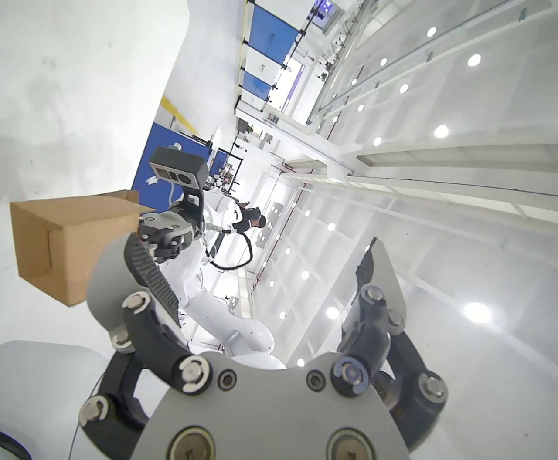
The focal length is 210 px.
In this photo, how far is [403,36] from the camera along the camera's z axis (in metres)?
4.711

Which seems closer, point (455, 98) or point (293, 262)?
point (455, 98)

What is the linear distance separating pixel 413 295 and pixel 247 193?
6.713m

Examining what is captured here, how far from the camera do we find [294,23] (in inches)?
130.19

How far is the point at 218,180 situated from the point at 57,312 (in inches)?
76.87

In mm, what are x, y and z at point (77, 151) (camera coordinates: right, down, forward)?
(-360, -157, 363)

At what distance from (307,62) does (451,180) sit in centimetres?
561.4

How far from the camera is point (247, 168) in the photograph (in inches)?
333.62

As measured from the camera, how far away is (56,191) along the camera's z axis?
0.350 m

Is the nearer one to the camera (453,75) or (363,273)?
(363,273)

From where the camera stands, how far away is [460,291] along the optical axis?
12.042 ft

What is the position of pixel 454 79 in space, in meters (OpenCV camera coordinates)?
(3.592, -3.080, 3.738)

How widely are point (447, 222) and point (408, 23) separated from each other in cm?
492.6

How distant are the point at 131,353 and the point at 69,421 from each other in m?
0.391

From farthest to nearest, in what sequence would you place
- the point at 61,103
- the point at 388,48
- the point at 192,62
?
the point at 388,48 > the point at 192,62 > the point at 61,103

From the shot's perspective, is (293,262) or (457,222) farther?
(293,262)

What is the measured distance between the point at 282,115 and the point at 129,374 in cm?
758.5

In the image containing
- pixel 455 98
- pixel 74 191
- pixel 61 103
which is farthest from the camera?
pixel 455 98

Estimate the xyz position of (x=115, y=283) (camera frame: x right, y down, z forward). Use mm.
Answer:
(-59, 18, 76)

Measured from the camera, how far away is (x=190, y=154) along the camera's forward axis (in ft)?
0.851

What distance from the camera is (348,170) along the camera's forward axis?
22.295 ft

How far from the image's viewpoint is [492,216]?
3.608 metres

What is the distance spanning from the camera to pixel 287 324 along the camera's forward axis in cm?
707.6
